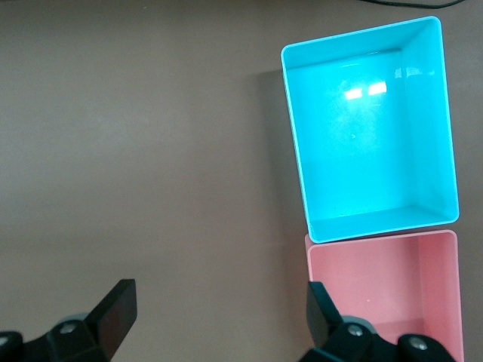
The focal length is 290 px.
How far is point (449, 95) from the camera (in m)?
0.539
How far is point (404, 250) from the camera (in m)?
0.571
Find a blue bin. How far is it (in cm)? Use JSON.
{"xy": [366, 90], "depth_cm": 54.9}
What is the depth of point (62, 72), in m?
0.581
